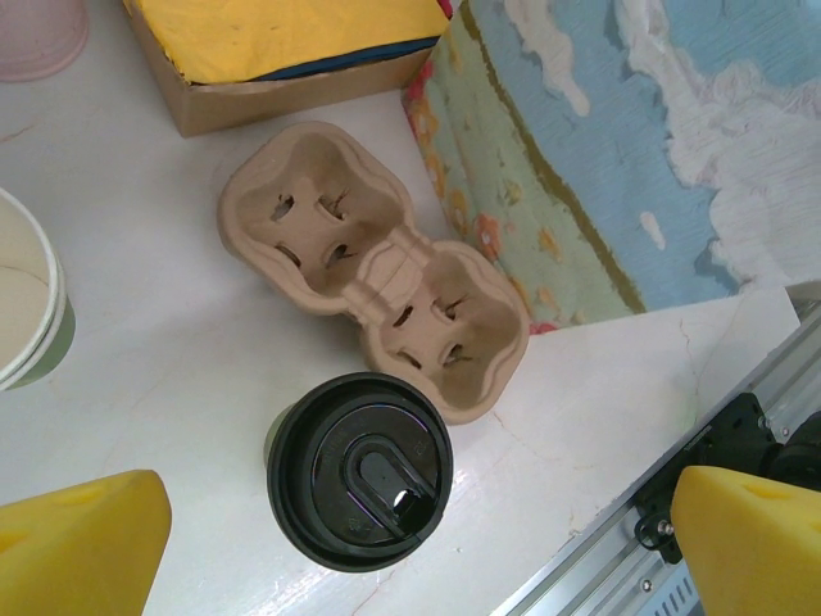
If they were exactly equal in size, which would fill more of the frame: the tan cardboard cup carrier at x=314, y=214 or the black lid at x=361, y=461? Return JSON. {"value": "the black lid"}
If you slide a sheet of paper down over the printed photo from its top edge, which of the tan cardboard cup carrier or the black lid gets hidden first? Return JSON. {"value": "the tan cardboard cup carrier"}
If the camera faces along -z, as in OpenGL, which would have the smaller z coordinate, the tan cardboard cup carrier or the black lid? Return JSON. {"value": "the tan cardboard cup carrier"}
If the gripper pulled the tan cardboard cup carrier sideways toward itself, which way would the tan cardboard cup carrier slide, left or right, from the camera's view? Return JSON. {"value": "right"}
